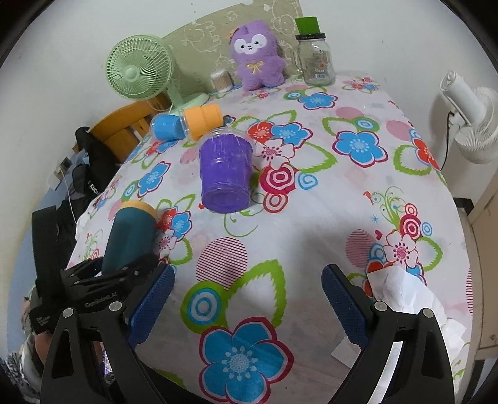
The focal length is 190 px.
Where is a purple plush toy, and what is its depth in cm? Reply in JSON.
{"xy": [267, 72], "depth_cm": 40.3}
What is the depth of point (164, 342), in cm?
15.6
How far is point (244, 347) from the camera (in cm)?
13.7
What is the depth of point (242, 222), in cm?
21.5
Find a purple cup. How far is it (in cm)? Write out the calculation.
Location: (225, 154)
Edges: (199, 171), (251, 171)
Size in the image = 251 - 199 = 52 px
Physical size ≈ 5.8 cm
Distance from the camera = focal length · physical size / size in the image = 190 · 5.8 / 52 = 21.2 cm
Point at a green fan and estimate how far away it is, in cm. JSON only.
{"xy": [140, 65], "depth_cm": 32.4}
